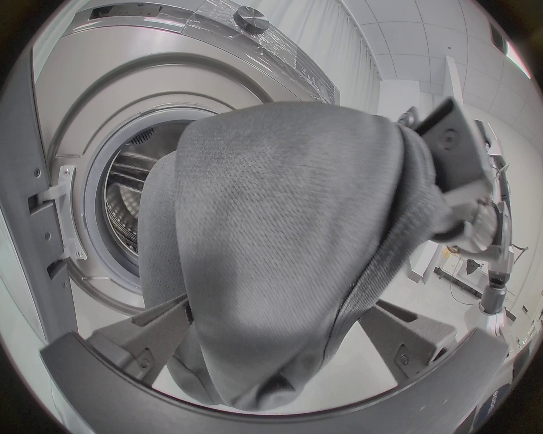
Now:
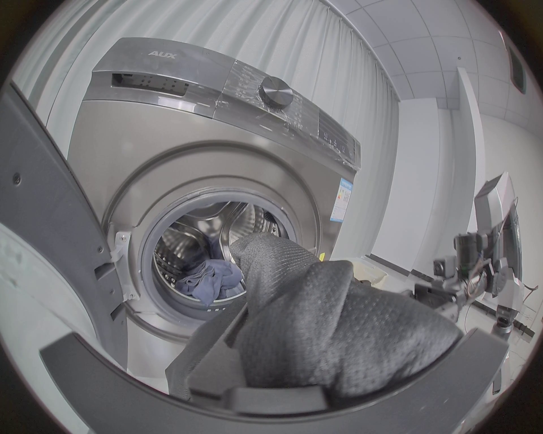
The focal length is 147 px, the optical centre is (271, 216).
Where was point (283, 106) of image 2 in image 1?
[258, 31]
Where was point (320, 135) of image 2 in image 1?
[297, 67]
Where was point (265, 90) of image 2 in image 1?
[241, 16]
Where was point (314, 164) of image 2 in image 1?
[290, 96]
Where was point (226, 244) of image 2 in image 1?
hidden
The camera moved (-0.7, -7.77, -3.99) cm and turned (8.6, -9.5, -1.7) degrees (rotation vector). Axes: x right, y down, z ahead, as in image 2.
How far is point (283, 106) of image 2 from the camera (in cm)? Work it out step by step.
Same point in image 1: (258, 31)
Lens distortion: too large to triangulate
Depth ≈ 19.8 cm
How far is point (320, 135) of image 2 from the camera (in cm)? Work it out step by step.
Same point in image 1: (297, 67)
Lens distortion: too large to triangulate
Depth ≈ 25.8 cm
